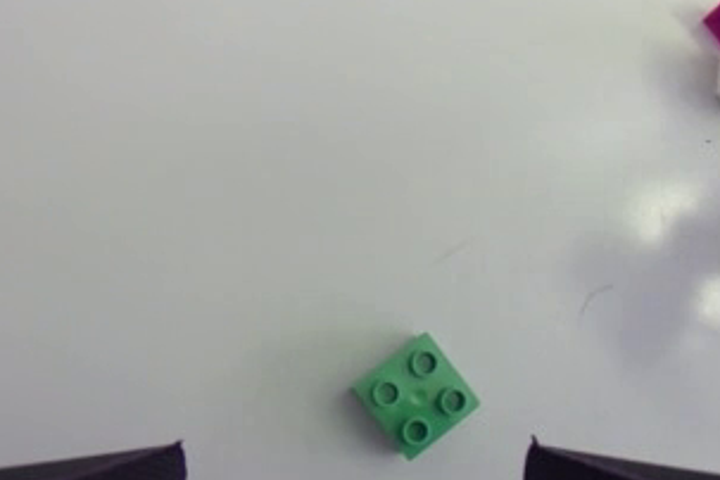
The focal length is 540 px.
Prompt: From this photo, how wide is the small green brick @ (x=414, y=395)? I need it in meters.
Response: 0.031 meters

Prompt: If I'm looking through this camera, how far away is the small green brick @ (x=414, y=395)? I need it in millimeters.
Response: 176 millimeters

